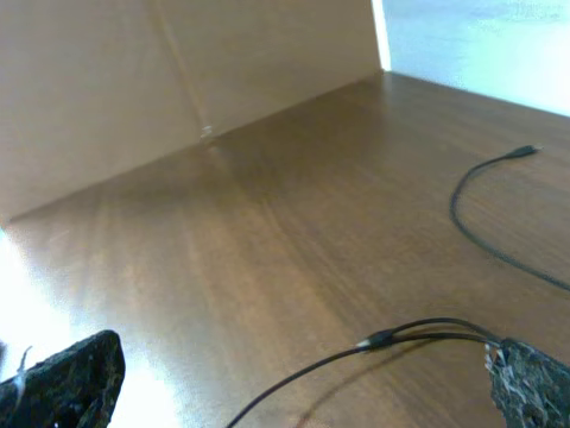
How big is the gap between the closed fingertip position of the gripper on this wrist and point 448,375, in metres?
0.22

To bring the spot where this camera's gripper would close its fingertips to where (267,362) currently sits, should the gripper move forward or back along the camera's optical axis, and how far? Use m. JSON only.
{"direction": "forward", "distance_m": 0.223}

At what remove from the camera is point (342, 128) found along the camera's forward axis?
2.155 ft

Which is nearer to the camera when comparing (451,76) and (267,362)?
(267,362)

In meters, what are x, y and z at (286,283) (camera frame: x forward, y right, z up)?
(0.386, 0.003, -0.069)

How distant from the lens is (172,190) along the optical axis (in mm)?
636

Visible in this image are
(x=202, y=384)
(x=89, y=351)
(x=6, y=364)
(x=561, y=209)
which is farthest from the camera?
(x=6, y=364)

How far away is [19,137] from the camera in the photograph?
26.37 inches

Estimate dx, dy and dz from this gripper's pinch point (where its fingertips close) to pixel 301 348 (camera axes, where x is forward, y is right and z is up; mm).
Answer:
(223, 7, -76)

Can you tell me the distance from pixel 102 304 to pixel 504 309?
404 mm

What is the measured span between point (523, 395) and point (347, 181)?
0.44 metres

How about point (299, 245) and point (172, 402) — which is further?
point (299, 245)

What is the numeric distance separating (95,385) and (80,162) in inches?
28.48

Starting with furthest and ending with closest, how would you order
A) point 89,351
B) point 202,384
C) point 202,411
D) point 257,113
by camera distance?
point 257,113
point 202,384
point 202,411
point 89,351

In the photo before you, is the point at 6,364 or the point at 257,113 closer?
the point at 6,364

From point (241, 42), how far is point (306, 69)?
0.14 m

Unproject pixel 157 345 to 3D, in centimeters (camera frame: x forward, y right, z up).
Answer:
(36.8, -11.8, -12.3)

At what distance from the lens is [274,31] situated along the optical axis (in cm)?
73.9

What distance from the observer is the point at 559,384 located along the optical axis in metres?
0.07

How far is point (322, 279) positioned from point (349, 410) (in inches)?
5.21

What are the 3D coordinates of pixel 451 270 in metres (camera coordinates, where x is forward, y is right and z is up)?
(0.338, 0.151, -0.051)

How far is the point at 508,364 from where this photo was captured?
0.279 ft

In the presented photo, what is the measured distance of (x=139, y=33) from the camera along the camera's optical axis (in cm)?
66.5

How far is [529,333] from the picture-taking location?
0.27 meters

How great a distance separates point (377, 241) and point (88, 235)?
1.404 feet

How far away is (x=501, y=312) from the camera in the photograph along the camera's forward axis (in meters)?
0.29

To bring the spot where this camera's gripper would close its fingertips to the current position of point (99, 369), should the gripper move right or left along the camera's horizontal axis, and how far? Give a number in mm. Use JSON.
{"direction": "left", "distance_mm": 47}
